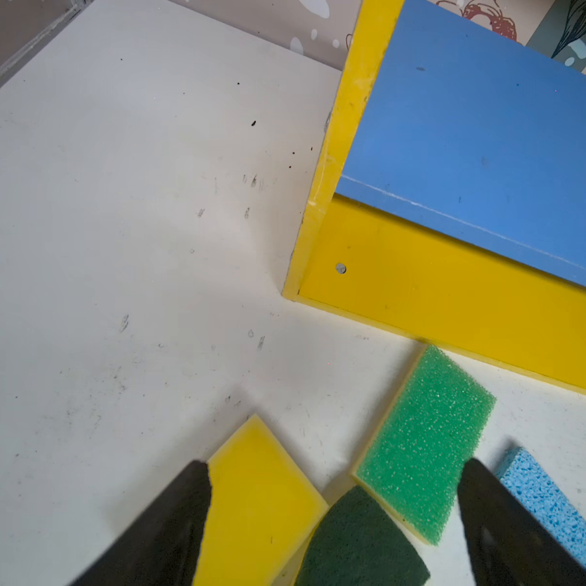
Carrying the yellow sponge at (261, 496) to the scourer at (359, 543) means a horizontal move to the right in the frame.
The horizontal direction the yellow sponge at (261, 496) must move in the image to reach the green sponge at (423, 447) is right.
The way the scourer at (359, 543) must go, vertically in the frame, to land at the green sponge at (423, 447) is up.
